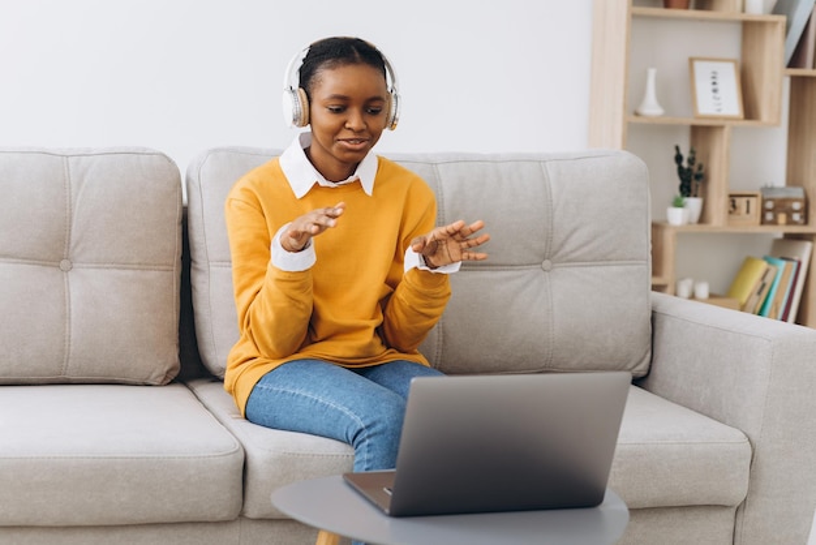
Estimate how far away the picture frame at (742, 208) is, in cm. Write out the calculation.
Edges: (727, 208), (760, 208)
Physical size ≈ 11.5 cm
Size in the image = 760 − 727 = 33 px
Focal length ≈ 1120 px
Distance = focal length × physical size ÷ size in the image = 1120 × 11.5 ÷ 33 = 390.3 cm
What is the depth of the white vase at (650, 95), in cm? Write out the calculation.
Edges: (648, 67), (658, 116)
Physical size ≈ 16.7 cm
Size in the image = √((658 − 648)² + (116 − 67)²) = 50 px
Distance = focal length × physical size ÷ size in the image = 1120 × 16.7 ÷ 50 = 374.1 cm
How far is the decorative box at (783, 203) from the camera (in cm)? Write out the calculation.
Edges: (761, 205), (806, 205)
Physical size ≈ 15.9 cm
Size in the image = 806 − 761 = 45 px
Distance = focal length × physical size ÷ size in the image = 1120 × 15.9 ÷ 45 = 395.7 cm
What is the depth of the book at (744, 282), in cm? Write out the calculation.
Edges: (762, 258), (737, 303)
Physical size ≈ 17.9 cm
Size in the image = √((762 − 737)² + (303 − 258)²) = 51 px
Distance = focal length × physical size ÷ size in the image = 1120 × 17.9 ÷ 51 = 393.1 cm
